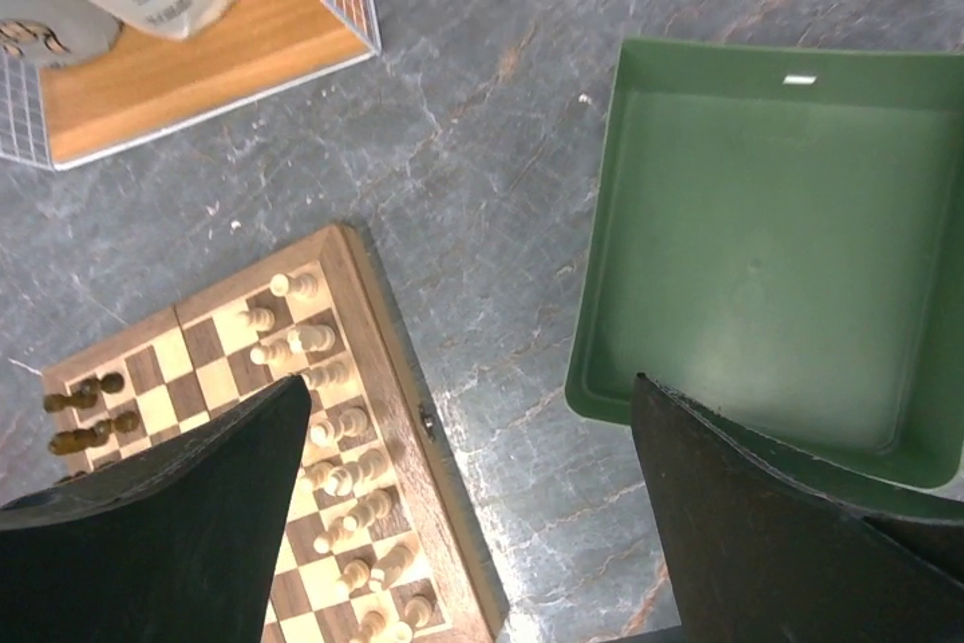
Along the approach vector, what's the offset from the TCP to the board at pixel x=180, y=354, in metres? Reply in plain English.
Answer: The axial distance from the jaws to the board at pixel x=180, y=354 is 0.165 metres.
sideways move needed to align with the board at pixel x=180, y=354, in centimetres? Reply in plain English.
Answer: The arm's lateral step to align the jaws with the board at pixel x=180, y=354 is 21.0 centimetres to the left.
